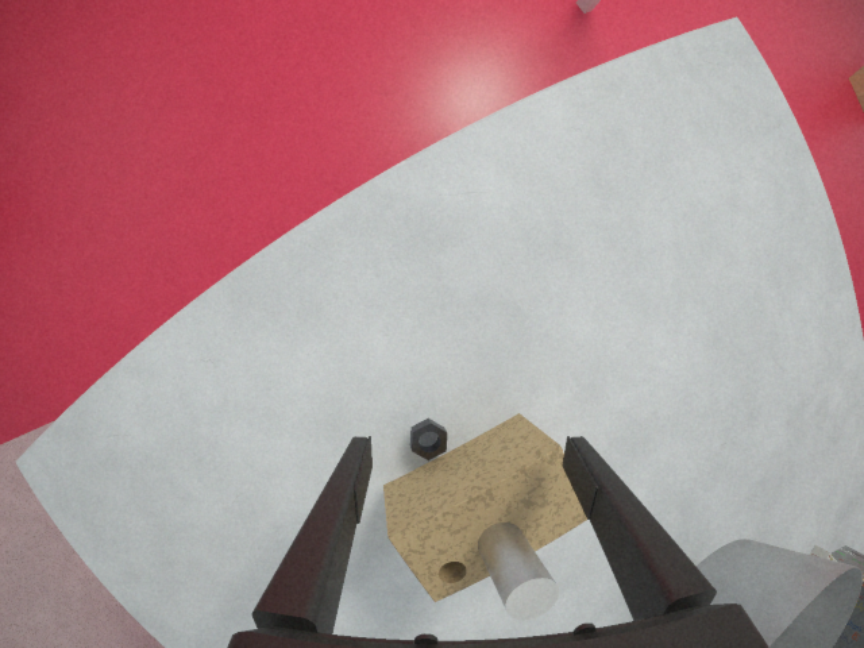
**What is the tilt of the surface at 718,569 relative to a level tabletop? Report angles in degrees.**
77 deg.

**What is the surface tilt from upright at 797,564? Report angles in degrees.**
12 deg.

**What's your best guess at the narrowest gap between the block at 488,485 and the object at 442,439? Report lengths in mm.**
5 mm.

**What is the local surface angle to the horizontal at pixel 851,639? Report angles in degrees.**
90 deg.

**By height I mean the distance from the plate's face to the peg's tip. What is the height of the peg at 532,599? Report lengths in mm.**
46 mm.

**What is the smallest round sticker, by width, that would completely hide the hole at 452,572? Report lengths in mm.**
14 mm.

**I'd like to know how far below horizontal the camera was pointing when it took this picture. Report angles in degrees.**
81 deg.

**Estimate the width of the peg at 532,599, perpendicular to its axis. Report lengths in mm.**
22 mm.

